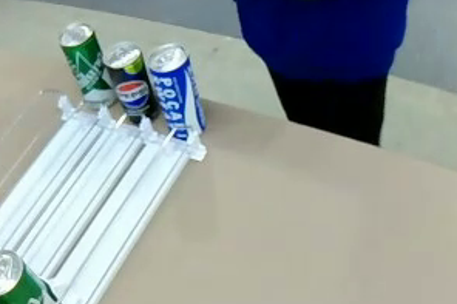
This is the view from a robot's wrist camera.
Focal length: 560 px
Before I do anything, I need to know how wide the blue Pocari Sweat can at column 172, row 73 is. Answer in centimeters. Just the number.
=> 5.1
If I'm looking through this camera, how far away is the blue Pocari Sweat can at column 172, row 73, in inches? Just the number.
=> 26.4
